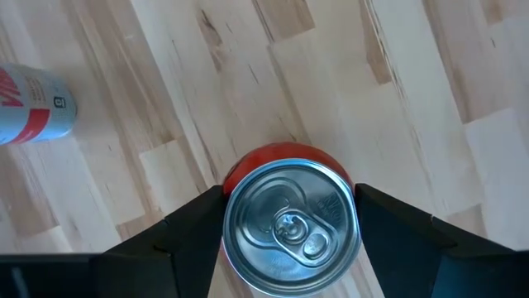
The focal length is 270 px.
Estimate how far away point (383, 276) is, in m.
0.083
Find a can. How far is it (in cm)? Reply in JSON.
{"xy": [37, 106], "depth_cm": 18.0}
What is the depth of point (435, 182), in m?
0.226
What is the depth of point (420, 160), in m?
0.225
